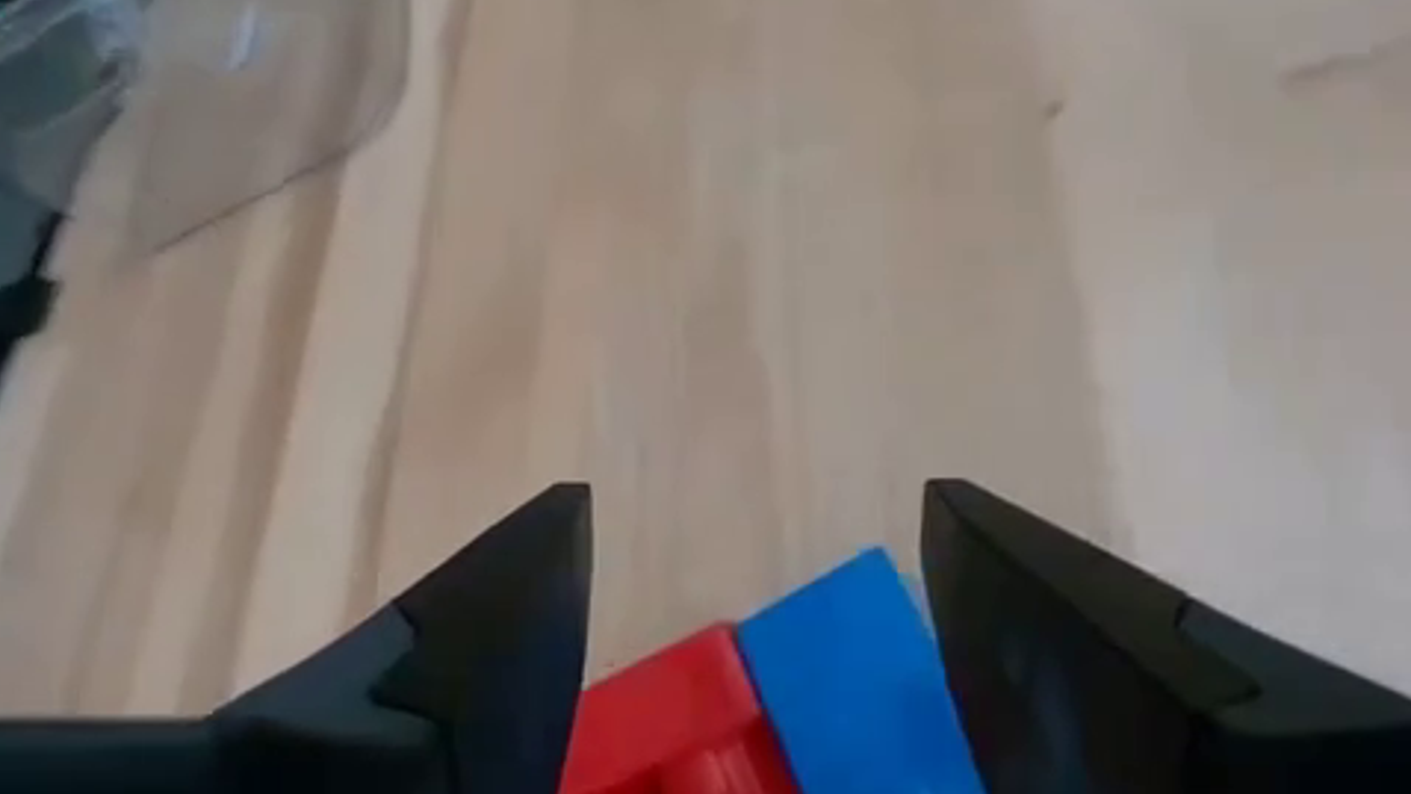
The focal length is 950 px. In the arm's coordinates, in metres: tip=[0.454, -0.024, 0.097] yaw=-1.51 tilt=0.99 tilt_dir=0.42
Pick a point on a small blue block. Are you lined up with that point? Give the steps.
Small blue block: pixel (833, 644)
Where the gripper would land, going straight down: (916, 642)
Offset right in the picture ≈ -0.014 m
Offset up in the picture ≈ 0.002 m
Picture right, in the arm's axes = (cos(yaw), sin(yaw)) = (cos(-1.51), sin(-1.51)) = (0.061, -0.998)
Picture up, in the arm's axes = (-sin(yaw), cos(yaw)) = (0.998, 0.061)
Move = offset right × picture right + offset up × picture up = -0.014 × (0.061, -0.998) + 0.002 × (0.998, 0.061) = (0.001, 0.014) m
New position = tip + move = (0.454, -0.024) + (0.001, 0.014) = (0.455, -0.010) m
Distance to move = √(0.001² + 0.014²) = 0.014 m
Lined up (within 0.02 m)? 0.014 < 0.02, so yes
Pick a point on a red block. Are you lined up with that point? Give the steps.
Red block: pixel (677, 777)
Where the gripper would land, going straight down: (916, 642)
Offset right in the picture ≈ -0.048 m
Offset up in the picture ≈ -0.017 m
Picture right, in the arm's axes = (cos(yaw), sin(yaw)) = (cos(-1.51), sin(-1.51)) = (0.061, -0.998)
Picture up, in the arm's axes = (-sin(yaw), cos(yaw)) = (0.998, 0.061)
Move = offset right × picture right + offset up × picture up = -0.048 × (0.061, -0.998) + (-0.017) × (0.998, 0.061) = (-0.020, 0.047) m
New position = tip + move = (0.454, -0.024) + (-0.020, 0.047) = (0.434, 0.023) m
Distance to move = √((-0.020)² + 0.047²) = 0.051 m
Lined up (within 0.02 m)? 0.051 ≥ 0.02, so no
